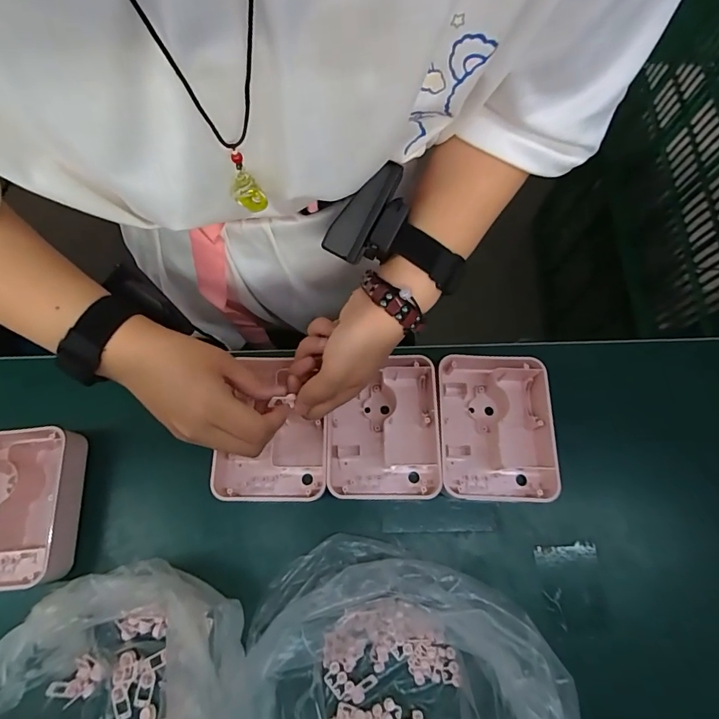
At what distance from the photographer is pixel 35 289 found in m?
0.26

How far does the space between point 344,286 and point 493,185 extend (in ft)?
0.54

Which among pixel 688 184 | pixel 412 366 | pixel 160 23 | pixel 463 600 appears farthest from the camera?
pixel 688 184

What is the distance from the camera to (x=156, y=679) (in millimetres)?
352

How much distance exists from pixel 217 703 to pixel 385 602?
0.15 meters

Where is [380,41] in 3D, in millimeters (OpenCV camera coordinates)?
(8, -125, 166)

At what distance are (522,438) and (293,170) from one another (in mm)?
323

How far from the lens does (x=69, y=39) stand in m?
0.15

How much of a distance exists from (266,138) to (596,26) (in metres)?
0.17

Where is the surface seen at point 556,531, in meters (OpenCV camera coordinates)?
(0.179, 0.155, 0.407)

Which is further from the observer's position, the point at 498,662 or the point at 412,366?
the point at 412,366

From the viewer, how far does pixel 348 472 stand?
0.41 meters

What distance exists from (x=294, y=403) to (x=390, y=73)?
22.2 cm

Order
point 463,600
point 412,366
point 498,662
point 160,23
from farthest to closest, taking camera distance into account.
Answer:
point 412,366
point 463,600
point 498,662
point 160,23

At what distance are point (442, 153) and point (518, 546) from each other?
336mm

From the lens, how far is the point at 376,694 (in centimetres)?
35.4

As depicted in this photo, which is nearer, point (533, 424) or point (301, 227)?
point (301, 227)

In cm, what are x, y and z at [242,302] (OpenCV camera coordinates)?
(-11.0, -5.4, 40.1)

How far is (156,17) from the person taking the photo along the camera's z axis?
15.2 cm

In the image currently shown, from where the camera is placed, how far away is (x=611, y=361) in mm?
553

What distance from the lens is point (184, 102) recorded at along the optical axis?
0.18 m

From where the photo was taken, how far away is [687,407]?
0.47 metres
